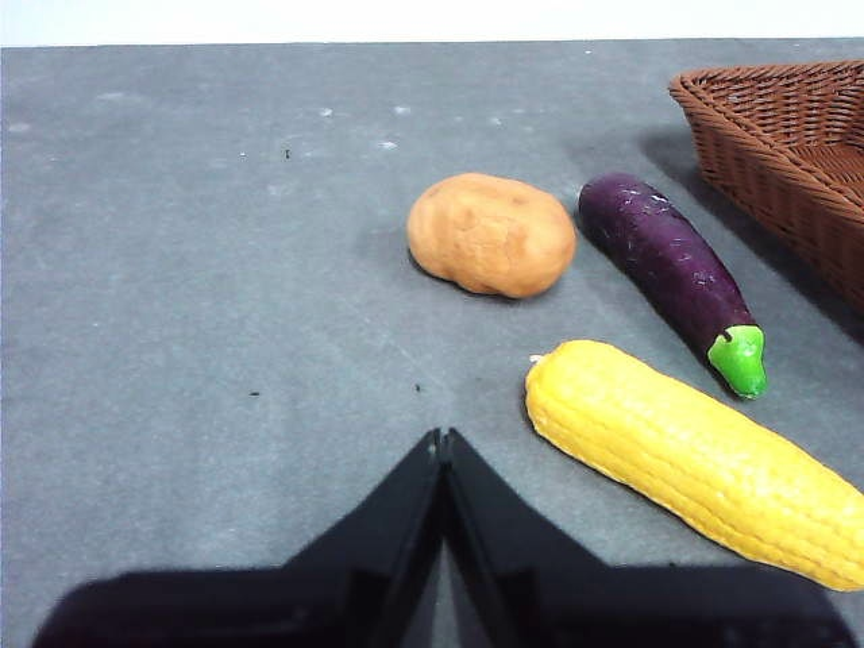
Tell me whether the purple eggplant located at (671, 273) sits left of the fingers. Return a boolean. false
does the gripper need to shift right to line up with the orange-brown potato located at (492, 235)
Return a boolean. true
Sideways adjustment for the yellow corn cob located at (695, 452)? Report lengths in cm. For the yellow corn cob located at (695, 452): 8.7cm right.
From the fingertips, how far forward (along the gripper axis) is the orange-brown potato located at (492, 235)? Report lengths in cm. I'd say 18.1cm.
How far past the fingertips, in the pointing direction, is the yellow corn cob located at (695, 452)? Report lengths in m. The yellow corn cob located at (695, 452) is 0.067m ahead.
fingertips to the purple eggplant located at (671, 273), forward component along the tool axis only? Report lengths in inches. 7.4in in the pointing direction.
